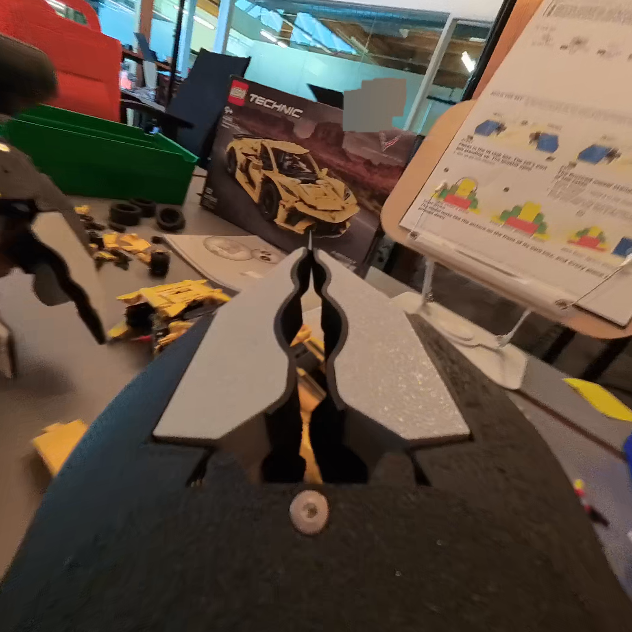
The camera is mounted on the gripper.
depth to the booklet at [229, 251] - 53.1 cm
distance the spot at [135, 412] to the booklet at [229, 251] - 49.1 cm
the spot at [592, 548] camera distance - 5.3 cm
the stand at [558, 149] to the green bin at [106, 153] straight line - 66.5 cm
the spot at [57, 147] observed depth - 46.5 cm
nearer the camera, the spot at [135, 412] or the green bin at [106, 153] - the spot at [135, 412]
